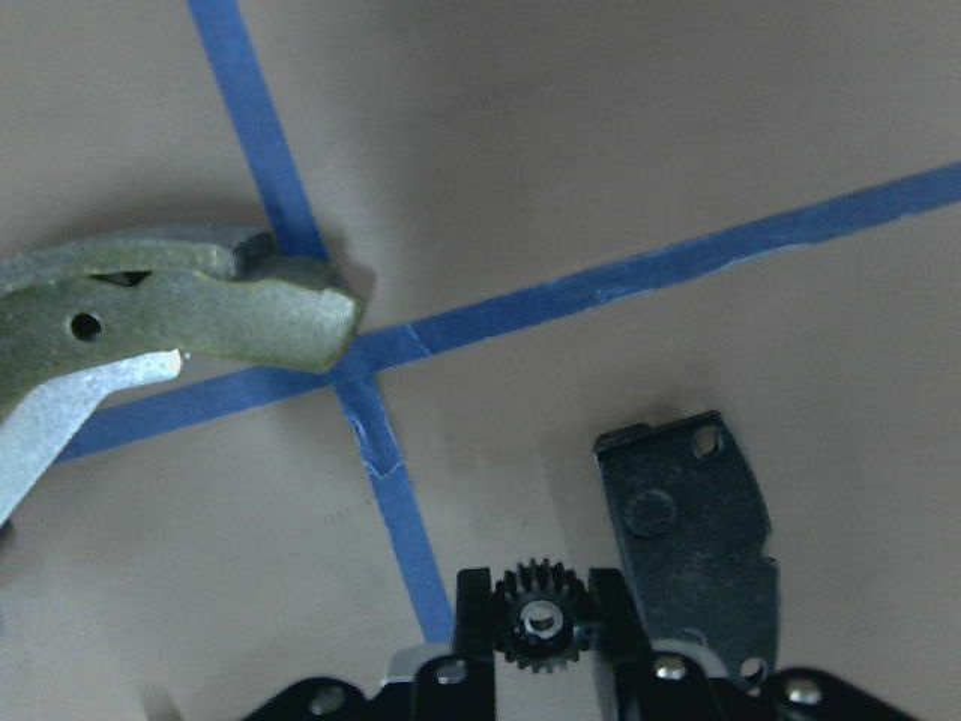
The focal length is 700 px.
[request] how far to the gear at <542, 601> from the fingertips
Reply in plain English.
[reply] Approximately 1.6 centimetres.
